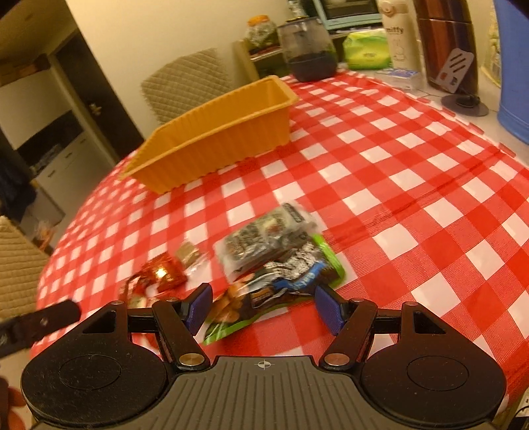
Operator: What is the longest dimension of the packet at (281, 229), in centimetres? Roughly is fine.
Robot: It comes to about 8 centimetres.
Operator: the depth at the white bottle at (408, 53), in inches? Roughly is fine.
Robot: It's 13 inches away.
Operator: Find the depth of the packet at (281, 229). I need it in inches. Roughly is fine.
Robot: Approximately 7 inches.
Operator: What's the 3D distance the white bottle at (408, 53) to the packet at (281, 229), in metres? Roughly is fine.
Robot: Best guess: 0.48 metres.
